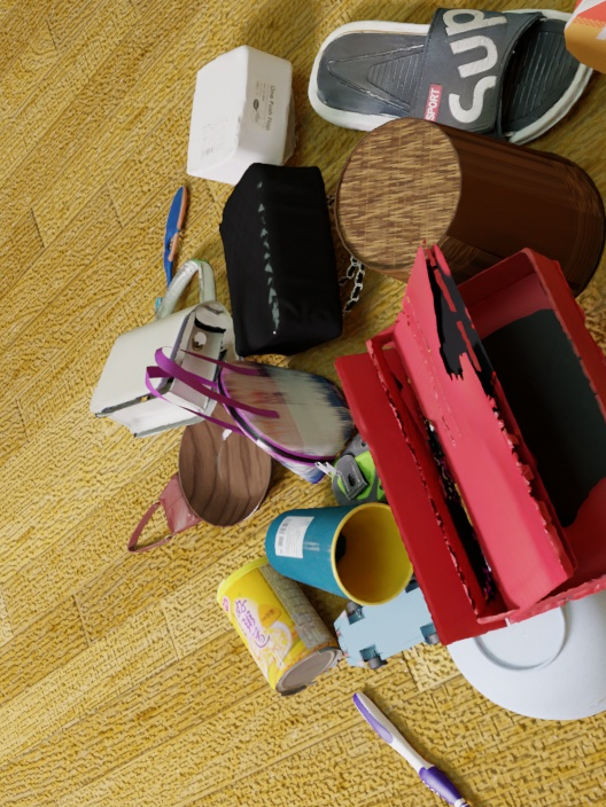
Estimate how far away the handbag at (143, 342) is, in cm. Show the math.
Edges: (207, 262), (136, 437)
Real size parallel to the image plane ≈ 18.0 cm
Apparent size = √((207 - 136)² + (437 - 262)²) = 189 px
Focal length ≈ 1050 px
Depth = focal length × real size / apparent size = 1050 × 18.0 / 189 = 100.0 cm
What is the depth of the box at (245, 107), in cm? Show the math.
Edges: (234, 48), (234, 185)
Real size parallel to the image plane ≈ 12.6 cm
Apparent size = 185 - 48 = 137 px
Depth = focal length × real size / apparent size = 1050 × 12.6 / 137 = 96.6 cm
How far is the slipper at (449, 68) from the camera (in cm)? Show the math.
Edges: (310, 71), (591, 78)
Real size parallel to the image plane ≈ 22.2 cm
Apparent size = √((591 - 310)² + (78 - 71)²) = 281 px
Depth = focal length × real size / apparent size = 1050 × 22.2 / 281 = 83.0 cm
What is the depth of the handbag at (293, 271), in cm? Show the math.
Edges: (265, 163), (293, 355)
Real size parallel to the image plane ≈ 16.9 cm
Apparent size = √((293 - 265)² + (355 - 163)²) = 194 px
Depth = focal length × real size / apparent size = 1050 × 16.9 / 194 = 91.5 cm
